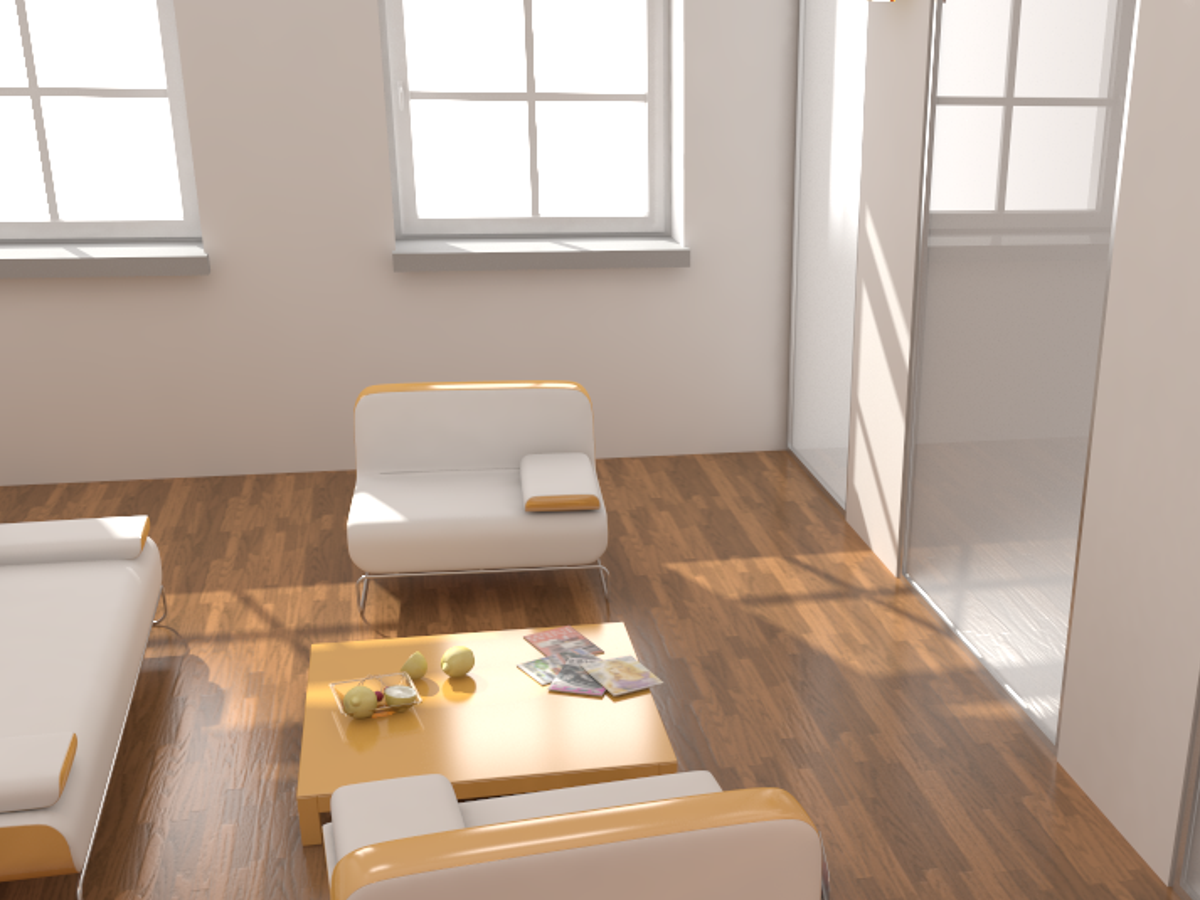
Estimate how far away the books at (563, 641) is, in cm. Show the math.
Endpoints: (524, 637), (603, 653)
Real size ≈ 26.1 cm
Size in pixels = √((603 - 524)² + (653 - 637)²) = 81 px
Focal length ≈ 1490 px
Depth = focal length · real size / size in pixels = 1490 · 26.1 / 81 = 480.1 cm
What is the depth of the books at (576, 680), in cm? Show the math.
Endpoints: (547, 688), (605, 688)
Real size ≈ 17.6 cm
Size in pixels = 605 - 547 = 58 px
Depth = focal length · real size / size in pixels = 1490 · 17.6 / 58 = 452.1 cm
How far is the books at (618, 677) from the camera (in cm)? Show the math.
Endpoints: (576, 658), (661, 683)
Real size ≈ 27.1 cm
Size in pixels = √((661 - 576)² + (683 - 658)²) = 89 px
Depth = focal length · real size / size in pixels = 1490 · 27.1 / 89 = 453.7 cm
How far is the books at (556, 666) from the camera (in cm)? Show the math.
Endpoints: (522, 671), (599, 648)
Real size ≈ 25.0 cm
Size in pixels = √((599 - 522)² + (671 - 648)²) = 80 px
Depth = focal length · real size / size in pixels = 1490 · 25.0 / 80 = 465.6 cm
